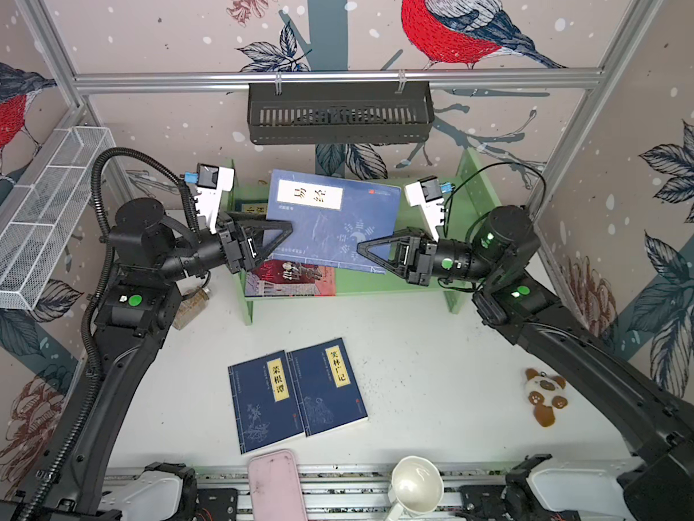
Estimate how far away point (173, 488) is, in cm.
62.0
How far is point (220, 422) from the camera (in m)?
0.848
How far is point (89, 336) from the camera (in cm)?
46.9
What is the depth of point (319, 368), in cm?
91.3
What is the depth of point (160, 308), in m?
0.502
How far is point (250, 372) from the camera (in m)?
0.910
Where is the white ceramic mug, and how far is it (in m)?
(416, 486), 0.759 m
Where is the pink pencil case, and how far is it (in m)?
(279, 504), 0.731 m
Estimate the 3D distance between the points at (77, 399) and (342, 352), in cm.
58.6
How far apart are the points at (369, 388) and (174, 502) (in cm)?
43.4
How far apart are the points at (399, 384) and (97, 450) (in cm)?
63.8
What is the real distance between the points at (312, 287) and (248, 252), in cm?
37.2
